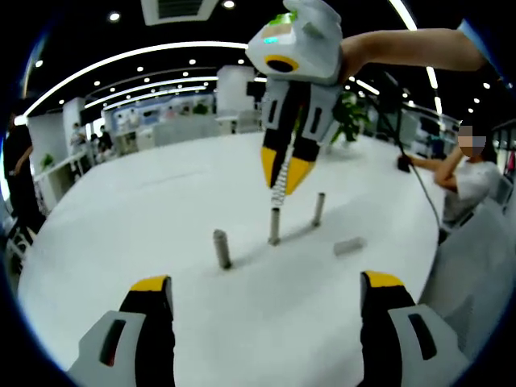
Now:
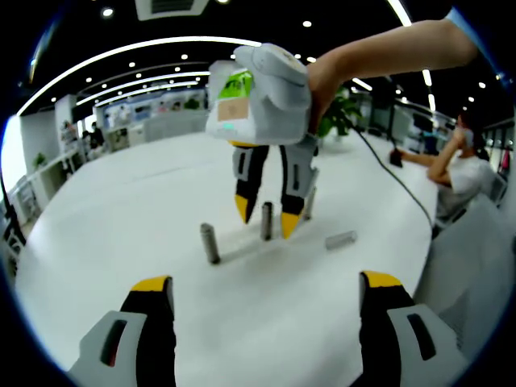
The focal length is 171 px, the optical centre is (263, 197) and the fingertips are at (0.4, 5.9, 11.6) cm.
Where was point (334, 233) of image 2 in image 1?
[343, 239]
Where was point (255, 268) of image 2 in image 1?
[263, 273]
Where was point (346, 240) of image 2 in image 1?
[354, 246]
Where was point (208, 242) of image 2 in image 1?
[220, 248]
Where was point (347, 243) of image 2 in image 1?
[355, 249]
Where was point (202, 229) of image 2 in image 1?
[215, 235]
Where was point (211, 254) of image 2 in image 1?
[223, 259]
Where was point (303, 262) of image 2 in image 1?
[311, 267]
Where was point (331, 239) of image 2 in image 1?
[340, 245]
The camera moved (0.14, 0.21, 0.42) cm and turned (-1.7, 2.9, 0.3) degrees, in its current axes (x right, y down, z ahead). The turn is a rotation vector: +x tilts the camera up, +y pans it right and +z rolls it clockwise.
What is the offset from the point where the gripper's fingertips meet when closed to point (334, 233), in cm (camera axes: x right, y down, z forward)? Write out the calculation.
Match in image 1: (343, 239)
Lens distortion: small
Corrected for the turn = (343, 239) rotated by (1.7, -2.9, -0.3) degrees = (332, 232)
Shift in x = 332 − 334 = -2 px, too small to triangulate
Depth by eye ≈ 24.8 cm
Right of the camera ≈ 11.2 cm
Down from the camera ≈ 5.6 cm
Offset = (right, down, depth) − fingertips = (11.2, 5.6, 24.8) − (0.4, 5.9, 11.6) = (10.8, -0.3, 13.2) cm
Would the fingertips close on that exact spot? no
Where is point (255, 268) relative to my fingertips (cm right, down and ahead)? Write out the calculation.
Match in image 1: (263, 273)
Lens distortion: small
Corrected for the turn = (263, 273) rotated by (1.7, -2.9, -0.3) degrees = (255, 267)
Shift in y = 267 − 268 = -1 px, too small to triangulate
Depth by eye ≈ 19.5 cm
Right of the camera ≈ -1.0 cm
Down from the camera ≈ 8.5 cm
Offset = (right, down, depth) − fingertips = (-1.0, 8.5, 19.5) − (0.4, 5.9, 11.6) = (-1.4, 2.6, 7.9) cm
Would the fingertips close on that exact spot? no
